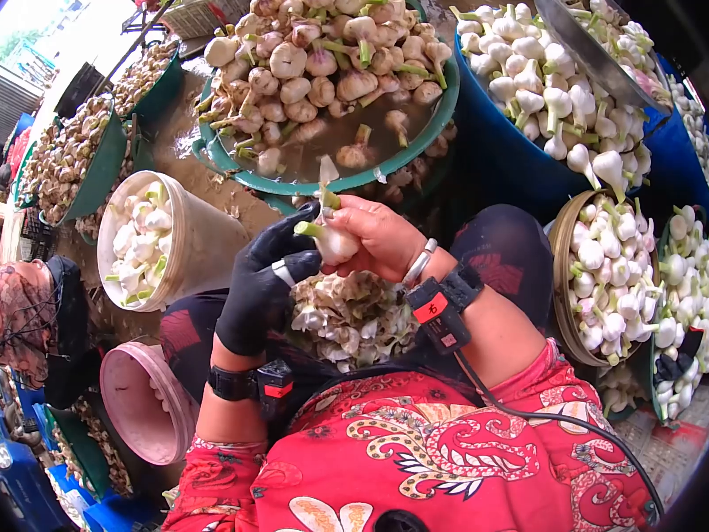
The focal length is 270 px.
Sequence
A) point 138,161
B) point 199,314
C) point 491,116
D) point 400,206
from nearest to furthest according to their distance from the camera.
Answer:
1. point 199,314
2. point 491,116
3. point 400,206
4. point 138,161

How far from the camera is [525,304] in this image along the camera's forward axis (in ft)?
0.851

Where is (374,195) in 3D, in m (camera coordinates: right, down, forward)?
(0.043, -0.147, 0.556)

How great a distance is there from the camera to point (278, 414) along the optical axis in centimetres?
26.0

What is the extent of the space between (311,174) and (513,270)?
0.334 metres

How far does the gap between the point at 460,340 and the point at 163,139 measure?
1.291 meters

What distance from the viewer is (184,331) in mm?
313

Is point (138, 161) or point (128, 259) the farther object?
point (138, 161)

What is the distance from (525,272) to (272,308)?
0.268 meters

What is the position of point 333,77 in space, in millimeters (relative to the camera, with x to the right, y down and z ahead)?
(-29, -303, 361)

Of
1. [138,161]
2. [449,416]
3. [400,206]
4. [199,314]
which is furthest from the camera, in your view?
[138,161]

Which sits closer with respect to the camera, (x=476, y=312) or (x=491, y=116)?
(x=476, y=312)

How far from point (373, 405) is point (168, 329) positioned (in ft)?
0.956

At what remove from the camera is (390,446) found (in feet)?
0.598

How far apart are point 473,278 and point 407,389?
15.2cm

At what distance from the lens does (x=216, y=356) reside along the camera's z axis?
0.820 feet

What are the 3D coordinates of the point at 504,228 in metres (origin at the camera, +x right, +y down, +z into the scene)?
(0.171, -0.040, 0.273)

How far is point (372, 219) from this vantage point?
25.9 centimetres

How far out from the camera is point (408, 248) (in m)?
0.259

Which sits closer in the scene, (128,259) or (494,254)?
(494,254)

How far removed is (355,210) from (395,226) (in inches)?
1.65

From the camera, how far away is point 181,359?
1.019 ft

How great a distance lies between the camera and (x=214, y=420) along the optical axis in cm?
23.2
